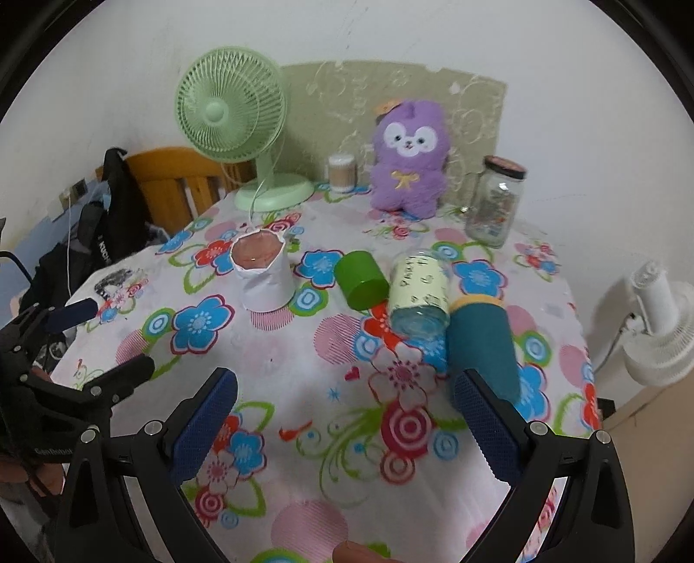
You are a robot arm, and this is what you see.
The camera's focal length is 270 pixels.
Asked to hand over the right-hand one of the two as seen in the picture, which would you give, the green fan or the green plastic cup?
the green plastic cup
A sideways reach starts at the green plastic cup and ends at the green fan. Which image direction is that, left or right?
left
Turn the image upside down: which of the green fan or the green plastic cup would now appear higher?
the green plastic cup
